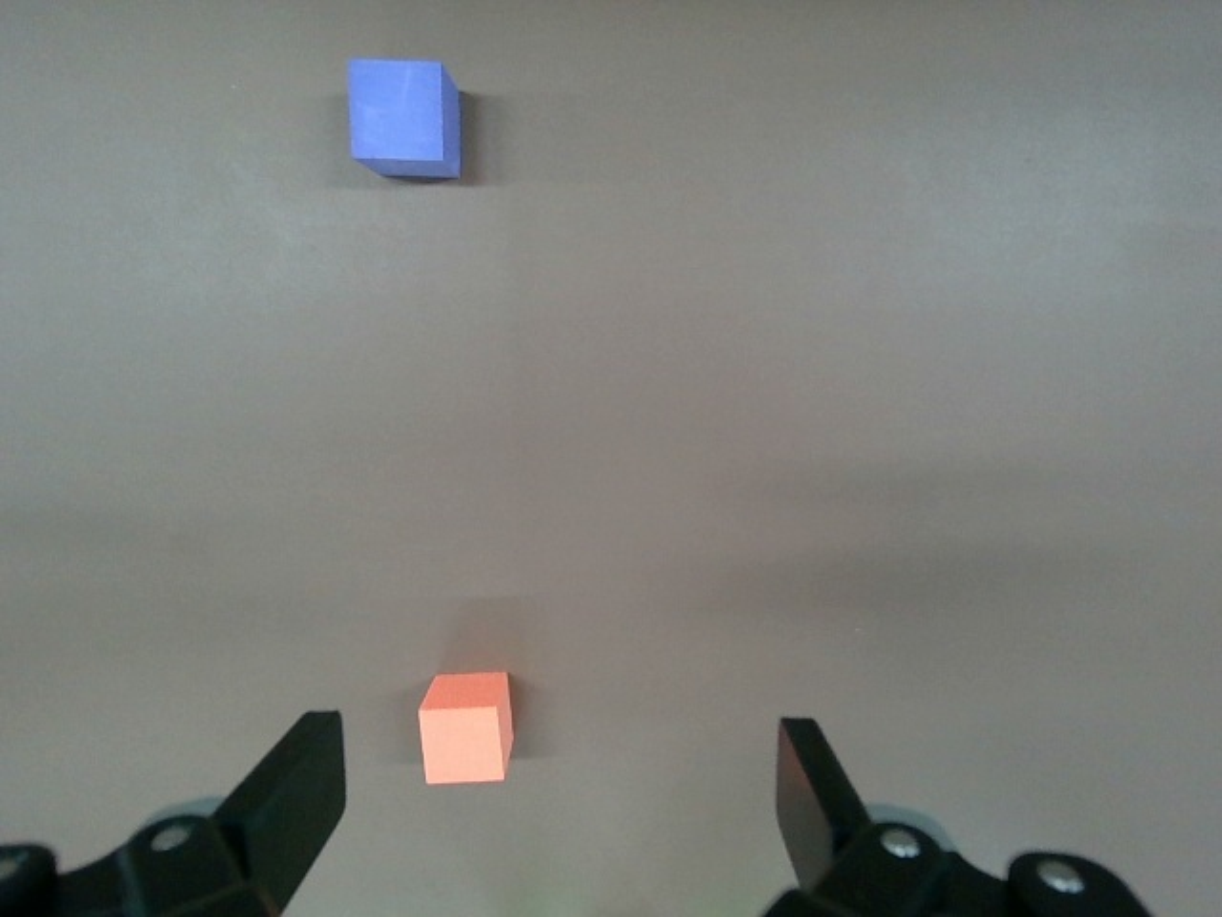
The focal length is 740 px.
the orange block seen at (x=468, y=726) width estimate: 71 mm
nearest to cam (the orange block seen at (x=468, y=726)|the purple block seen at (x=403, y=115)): The purple block
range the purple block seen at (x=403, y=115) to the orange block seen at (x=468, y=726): 434 mm
